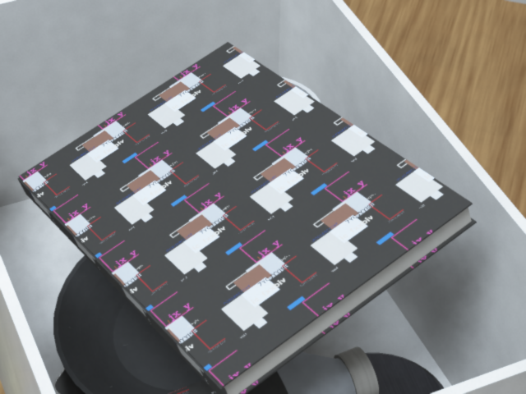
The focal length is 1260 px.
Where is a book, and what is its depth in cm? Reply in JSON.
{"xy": [242, 215], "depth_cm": 65.7}
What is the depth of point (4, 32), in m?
0.793
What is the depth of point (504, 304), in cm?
68.3
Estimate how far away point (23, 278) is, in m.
0.838
